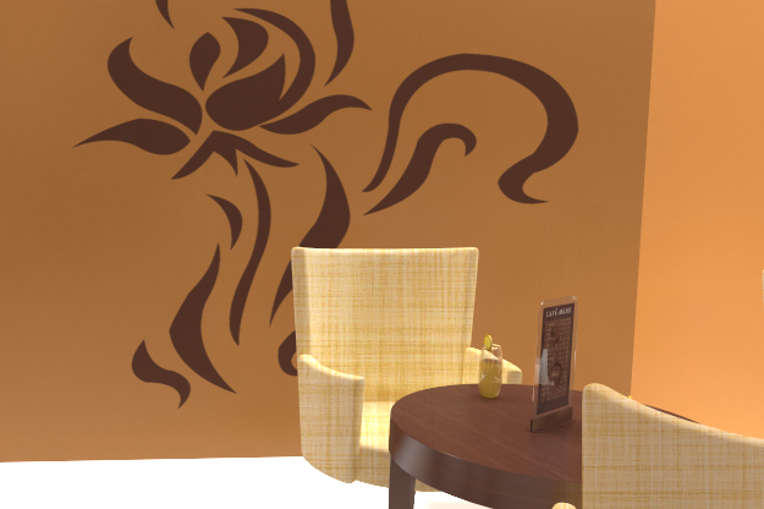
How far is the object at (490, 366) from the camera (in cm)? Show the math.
Edge pixels: (490, 336), (487, 398)
Physical size: about 17.8 cm
Size in the image = sqrt((490 - 487)^2 + (398 - 336)^2) = 62 px
Focal length: about 1080 px
Depth = focal length * physical size / size in the image = 1080 * 17.8 / 62 = 310.1 cm
